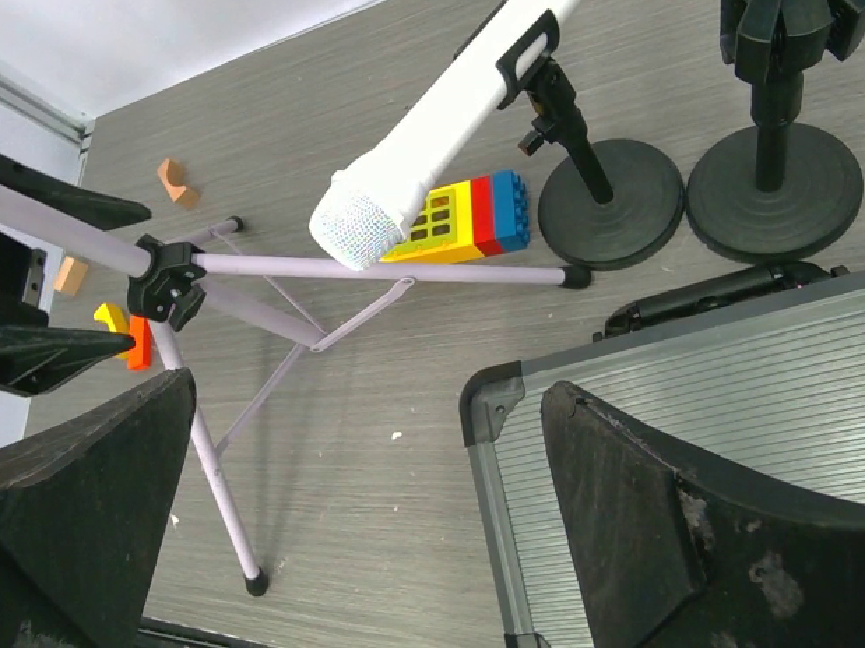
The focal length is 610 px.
Q: Report the distance the black round-based holder at [774, 193] lies ahead of the fingertips along the gripper's heading. A rough figure will do.
A: About 26 cm.
Q: How far would the fingers have to move in a straight line to touch the white microphone? A rough figure will do.
A: Roughly 16 cm.
Q: Left/right offset of the black round-based holder at [774, 193] with respect to the end effector? A rough figure will do.
A: Around 29 cm to the right.
